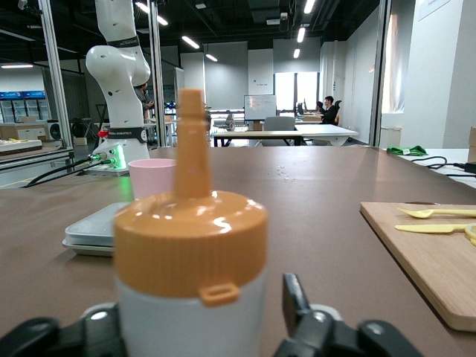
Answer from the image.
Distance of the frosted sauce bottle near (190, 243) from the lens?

0.072 meters

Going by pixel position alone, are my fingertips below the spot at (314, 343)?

no

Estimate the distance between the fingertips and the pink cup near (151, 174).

0.269 meters

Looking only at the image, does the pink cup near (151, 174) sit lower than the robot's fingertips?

no

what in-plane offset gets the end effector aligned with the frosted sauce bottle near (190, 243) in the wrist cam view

left by 0.002 meters / up by 0.054 meters

